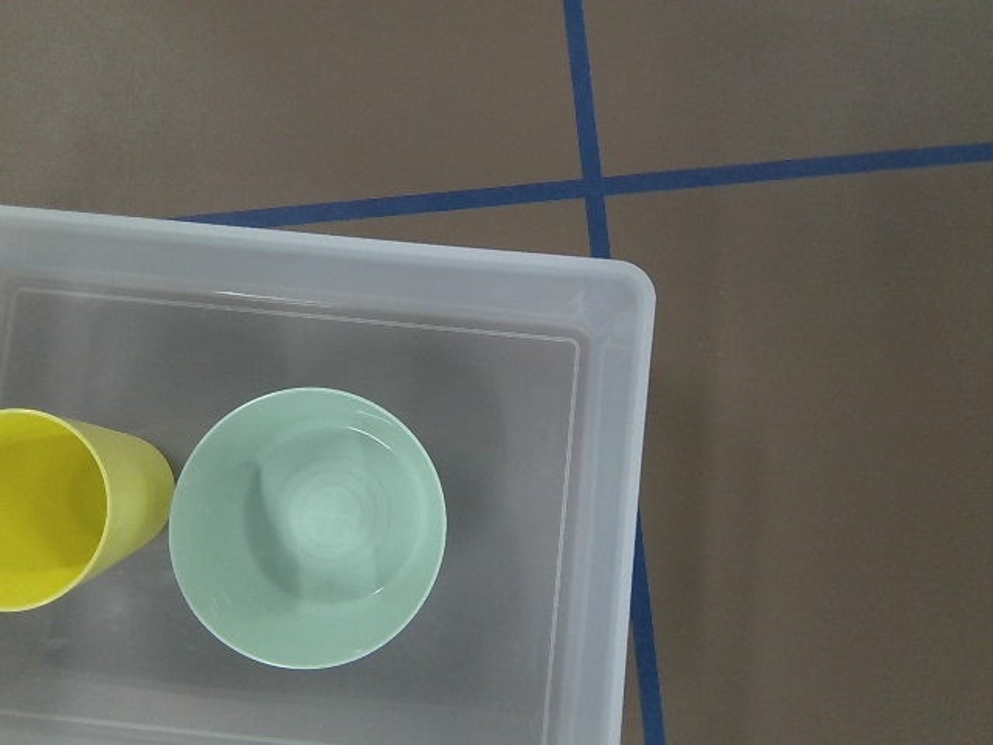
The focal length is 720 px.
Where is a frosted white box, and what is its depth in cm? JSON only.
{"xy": [621, 466], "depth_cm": 27.3}
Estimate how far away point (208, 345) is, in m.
0.37
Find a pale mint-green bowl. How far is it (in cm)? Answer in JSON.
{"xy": [309, 530], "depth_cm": 35.8}
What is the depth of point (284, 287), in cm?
34.5
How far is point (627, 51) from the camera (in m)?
0.38
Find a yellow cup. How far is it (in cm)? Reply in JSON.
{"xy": [61, 505], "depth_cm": 34.2}
